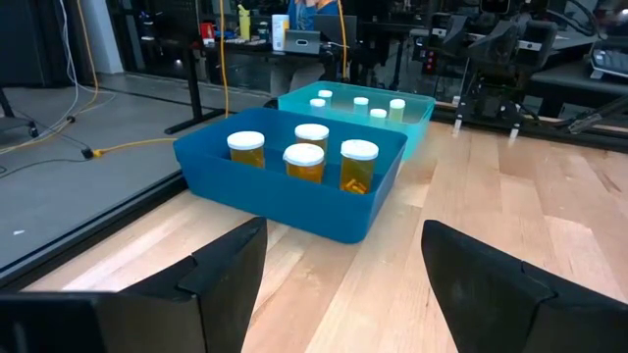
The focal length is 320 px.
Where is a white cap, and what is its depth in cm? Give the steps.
Location: (358, 150)
Edges: (342, 147), (378, 152)
Apparent size = √((378 - 342)² + (152 - 147)²) = 36 px
Real size ≈ 4.3 cm
Depth = focal length · real size / apparent size = 320 · 4.3 / 36 = 38.2 cm
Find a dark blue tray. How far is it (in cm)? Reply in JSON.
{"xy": [326, 211], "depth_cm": 32.0}
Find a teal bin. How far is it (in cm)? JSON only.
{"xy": [410, 126], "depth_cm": 48.0}
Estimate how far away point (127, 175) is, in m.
2.003
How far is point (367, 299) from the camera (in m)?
0.275
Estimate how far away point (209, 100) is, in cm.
339.8
